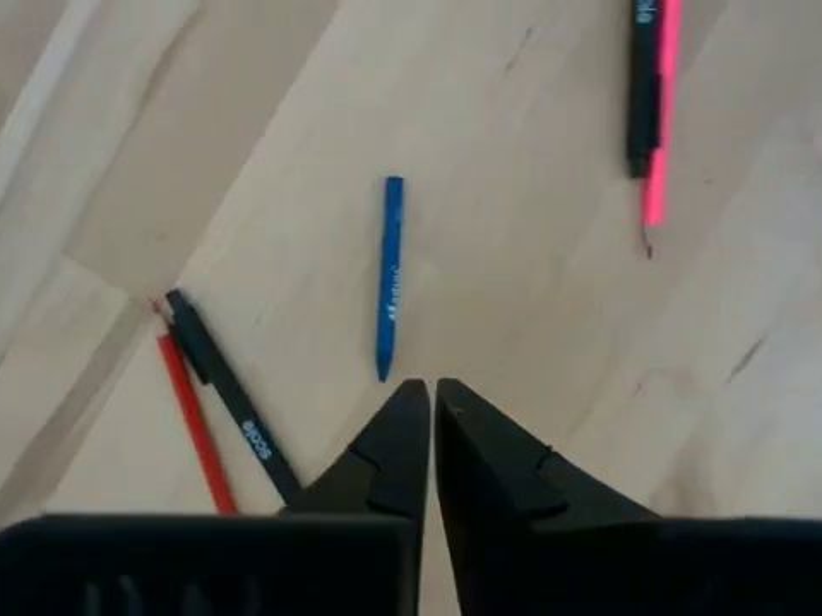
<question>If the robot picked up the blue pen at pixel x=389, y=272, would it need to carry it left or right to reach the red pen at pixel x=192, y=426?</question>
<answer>left</answer>
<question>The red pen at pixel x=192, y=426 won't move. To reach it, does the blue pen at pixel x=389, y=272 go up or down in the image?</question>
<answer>down</answer>
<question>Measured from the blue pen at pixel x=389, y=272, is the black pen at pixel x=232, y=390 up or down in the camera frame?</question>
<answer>down</answer>
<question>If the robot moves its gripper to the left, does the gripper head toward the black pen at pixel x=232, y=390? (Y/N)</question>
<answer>Y</answer>
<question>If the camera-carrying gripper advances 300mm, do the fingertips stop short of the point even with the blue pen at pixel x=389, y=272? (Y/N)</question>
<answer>N</answer>
